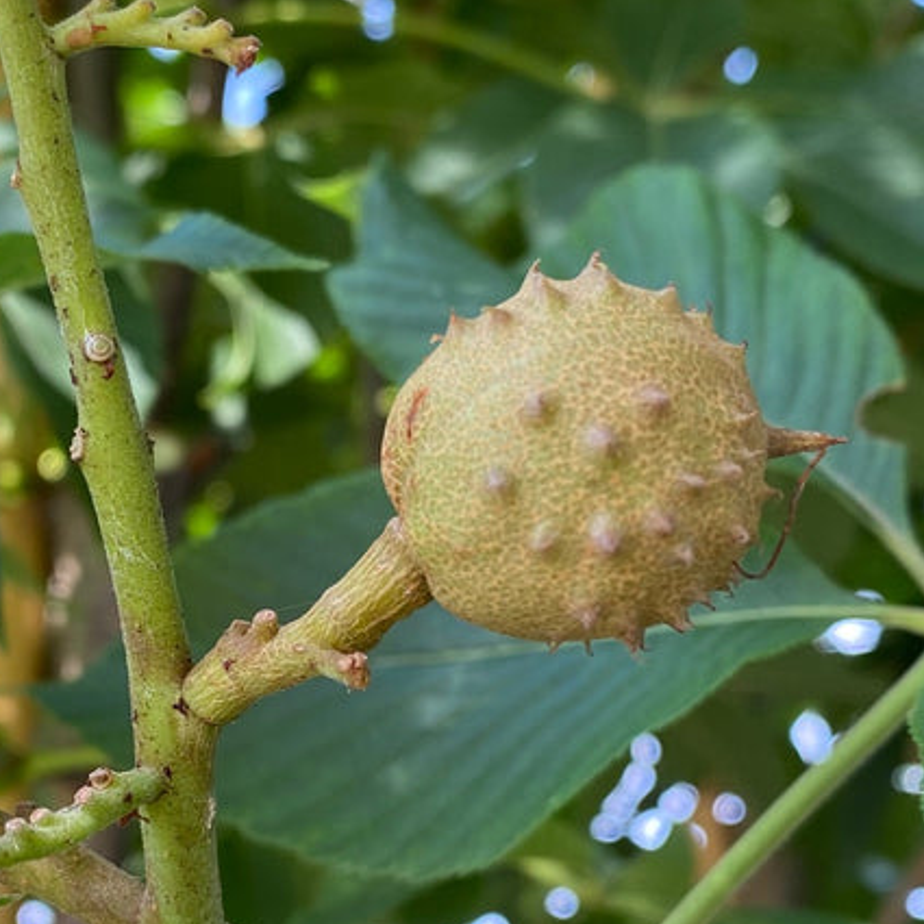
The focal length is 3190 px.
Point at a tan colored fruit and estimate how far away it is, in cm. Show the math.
Pixel: (579, 462)
Endpoints: (396, 505), (827, 438)
Apparent size = √((827 - 396)² + (505 - 438)²) = 436 px
Real size ≈ 4.2 cm
Distance from the camera = focal length × real size / apparent size = 3190 × 4.2 / 436 = 30.7 cm
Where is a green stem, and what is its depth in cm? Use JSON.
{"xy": [738, 868], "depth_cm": 37.3}
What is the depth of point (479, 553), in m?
0.31
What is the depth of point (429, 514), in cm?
31.1
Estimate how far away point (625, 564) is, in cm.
31.0
